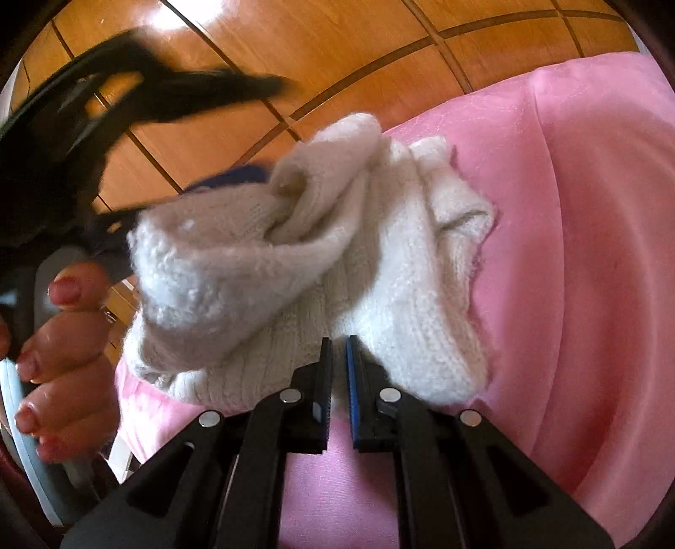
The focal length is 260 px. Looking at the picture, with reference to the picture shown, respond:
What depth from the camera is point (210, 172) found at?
24.48 inches

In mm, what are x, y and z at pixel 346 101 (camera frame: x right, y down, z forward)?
(22, -391, 460)

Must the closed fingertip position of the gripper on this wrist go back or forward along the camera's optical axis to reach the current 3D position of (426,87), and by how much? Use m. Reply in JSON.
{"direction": "forward", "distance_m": 0.273}

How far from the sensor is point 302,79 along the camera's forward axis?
42.5cm

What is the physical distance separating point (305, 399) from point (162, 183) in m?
0.855

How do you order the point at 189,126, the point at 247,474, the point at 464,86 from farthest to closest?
the point at 189,126 → the point at 464,86 → the point at 247,474

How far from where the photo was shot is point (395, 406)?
0.253 feet

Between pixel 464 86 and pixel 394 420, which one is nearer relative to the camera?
pixel 394 420

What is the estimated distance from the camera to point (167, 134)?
52.2cm

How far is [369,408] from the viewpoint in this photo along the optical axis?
8.0cm

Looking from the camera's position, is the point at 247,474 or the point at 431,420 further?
the point at 431,420

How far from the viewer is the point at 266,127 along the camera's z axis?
1.710 ft

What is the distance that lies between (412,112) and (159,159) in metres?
0.707

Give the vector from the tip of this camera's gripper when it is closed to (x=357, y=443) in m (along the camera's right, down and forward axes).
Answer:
(0.005, 0.012, -0.061)

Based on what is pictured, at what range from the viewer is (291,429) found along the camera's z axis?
72 millimetres

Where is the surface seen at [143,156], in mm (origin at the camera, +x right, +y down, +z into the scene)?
(-593, -390, 565)

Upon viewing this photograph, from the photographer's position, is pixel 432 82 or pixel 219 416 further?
pixel 432 82

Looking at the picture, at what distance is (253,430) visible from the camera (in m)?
0.066

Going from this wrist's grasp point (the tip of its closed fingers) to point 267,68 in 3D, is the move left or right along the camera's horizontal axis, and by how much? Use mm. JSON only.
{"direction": "left", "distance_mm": 150}

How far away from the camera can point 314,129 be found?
0.520 m

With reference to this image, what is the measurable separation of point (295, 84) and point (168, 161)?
0.443m

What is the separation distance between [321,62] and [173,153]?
476mm

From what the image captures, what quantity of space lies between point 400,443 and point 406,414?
0.039 ft

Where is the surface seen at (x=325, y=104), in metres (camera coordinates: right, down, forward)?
(-0.024, -0.391, 0.469)

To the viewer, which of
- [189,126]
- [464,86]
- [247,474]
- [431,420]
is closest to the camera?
[247,474]

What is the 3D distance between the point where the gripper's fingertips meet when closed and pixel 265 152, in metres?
0.600

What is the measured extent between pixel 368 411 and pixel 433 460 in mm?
29
